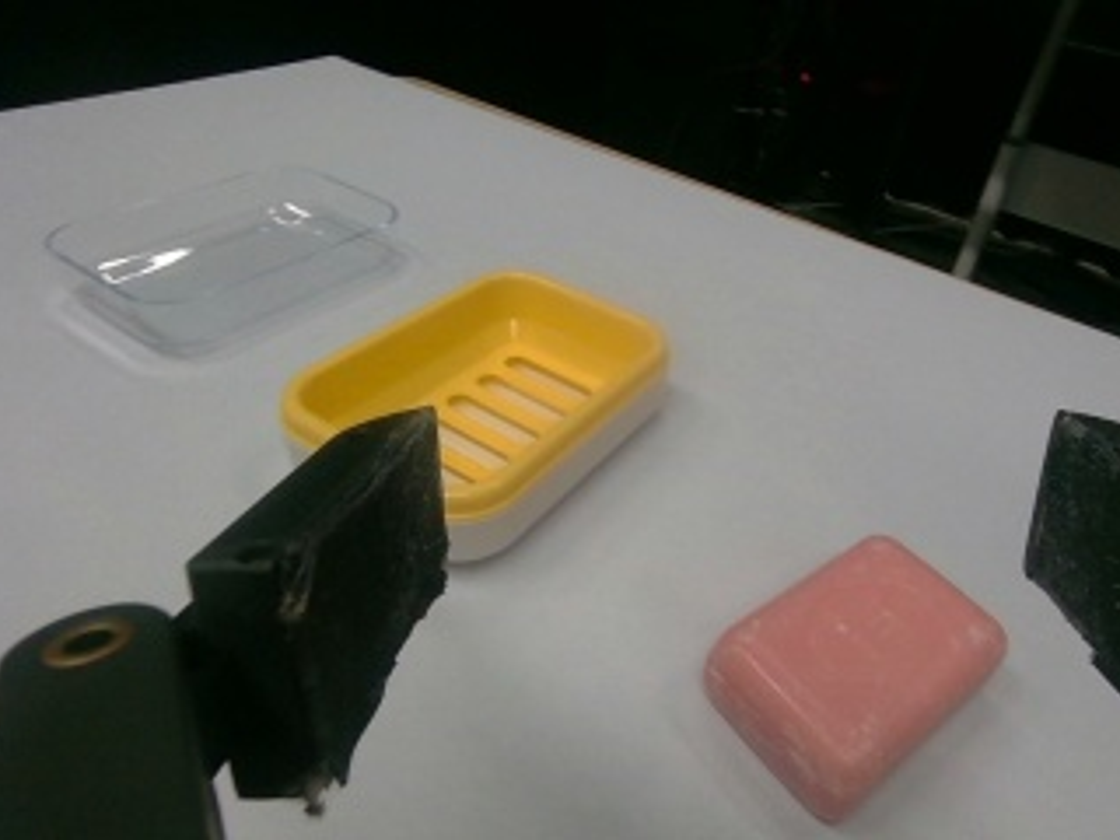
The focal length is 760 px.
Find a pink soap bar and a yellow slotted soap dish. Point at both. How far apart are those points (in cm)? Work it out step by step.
Pink soap bar: at (855, 670), depth ~ 20.2 cm
Yellow slotted soap dish: at (484, 411), depth ~ 29.8 cm
Offset in the image plane ~ 13.9 cm
Depth offset = 29.8 - 20.2 = 9.6 cm
Distance = sqrt(offset in the image plane**2 + depth offset**2) = sqrt(13.9**2 + 9.6**2) = 16.9 cm
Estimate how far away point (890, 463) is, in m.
0.32
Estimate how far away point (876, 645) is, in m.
0.21
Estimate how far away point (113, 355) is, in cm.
31.5
